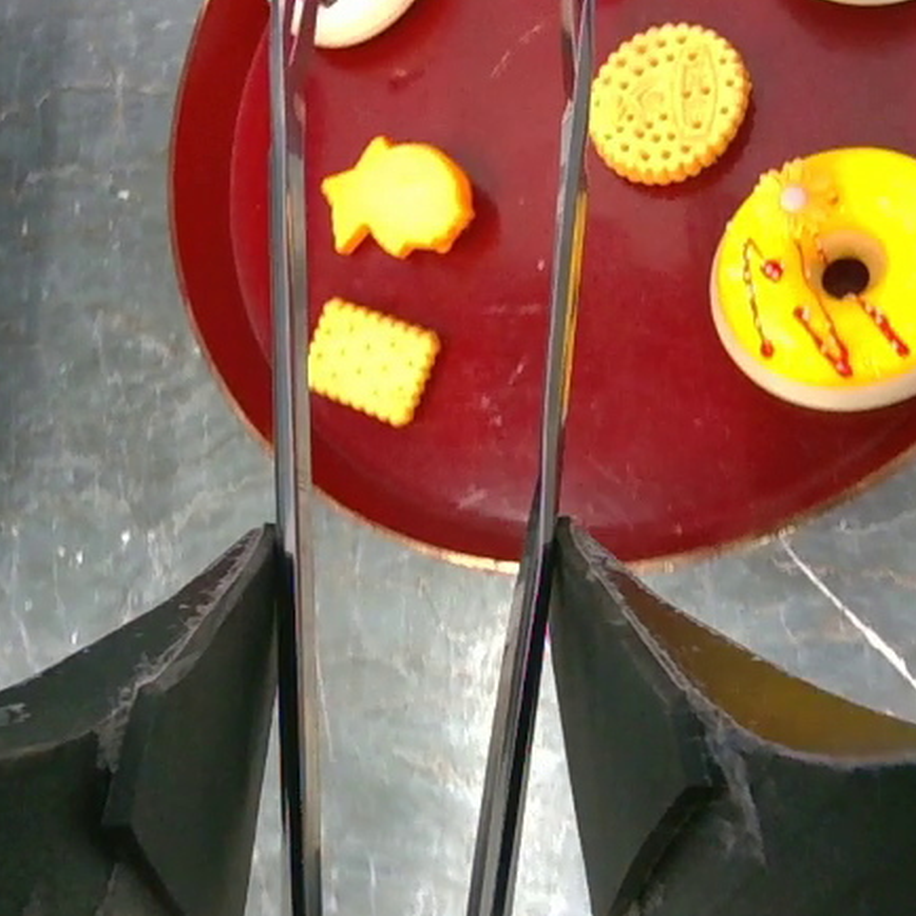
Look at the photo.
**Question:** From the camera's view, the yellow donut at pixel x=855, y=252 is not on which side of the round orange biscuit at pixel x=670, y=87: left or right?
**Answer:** Left.

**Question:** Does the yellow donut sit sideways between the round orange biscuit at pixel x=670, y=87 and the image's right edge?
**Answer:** Yes.

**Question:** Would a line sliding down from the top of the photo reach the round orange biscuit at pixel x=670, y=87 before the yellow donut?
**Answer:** Yes.

